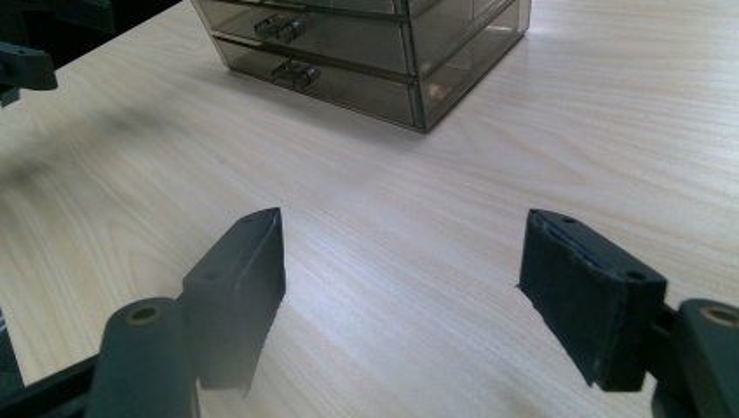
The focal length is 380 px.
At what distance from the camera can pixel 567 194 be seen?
7.08 inches

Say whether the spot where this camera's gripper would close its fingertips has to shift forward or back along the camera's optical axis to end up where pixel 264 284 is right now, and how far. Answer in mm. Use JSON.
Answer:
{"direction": "back", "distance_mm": 29}

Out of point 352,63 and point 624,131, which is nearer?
point 624,131

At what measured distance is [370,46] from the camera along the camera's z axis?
0.208 m

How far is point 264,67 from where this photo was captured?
307 millimetres

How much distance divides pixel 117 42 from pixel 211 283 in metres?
0.582

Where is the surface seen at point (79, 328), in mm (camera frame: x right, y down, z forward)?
(-151, 63, 196)

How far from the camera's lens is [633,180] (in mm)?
176

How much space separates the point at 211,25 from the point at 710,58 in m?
0.354

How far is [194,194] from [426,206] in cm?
15.3

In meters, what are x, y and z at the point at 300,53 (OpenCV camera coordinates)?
(-0.047, -0.106, 0.258)

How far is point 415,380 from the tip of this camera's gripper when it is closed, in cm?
6.6

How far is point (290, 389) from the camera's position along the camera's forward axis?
0.494 feet

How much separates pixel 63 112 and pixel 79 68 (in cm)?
11.6

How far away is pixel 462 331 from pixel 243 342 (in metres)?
0.103

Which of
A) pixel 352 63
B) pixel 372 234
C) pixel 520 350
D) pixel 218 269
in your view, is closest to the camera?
pixel 218 269

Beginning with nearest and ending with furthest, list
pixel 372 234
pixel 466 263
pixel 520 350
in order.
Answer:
pixel 520 350, pixel 466 263, pixel 372 234

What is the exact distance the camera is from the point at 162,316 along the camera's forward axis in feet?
0.207

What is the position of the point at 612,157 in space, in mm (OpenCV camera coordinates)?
(121, -25, 188)

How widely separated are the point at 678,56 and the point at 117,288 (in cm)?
35.0

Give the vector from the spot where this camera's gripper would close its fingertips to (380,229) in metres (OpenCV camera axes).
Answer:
(-0.003, 0.004, 0.080)

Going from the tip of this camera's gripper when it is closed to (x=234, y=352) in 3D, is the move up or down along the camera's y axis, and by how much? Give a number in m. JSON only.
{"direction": "down", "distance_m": 0.020}

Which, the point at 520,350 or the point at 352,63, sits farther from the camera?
the point at 352,63

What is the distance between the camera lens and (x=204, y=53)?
399 mm

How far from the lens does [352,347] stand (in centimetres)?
15.6

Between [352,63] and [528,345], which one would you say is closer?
[528,345]

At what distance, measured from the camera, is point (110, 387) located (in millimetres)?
49
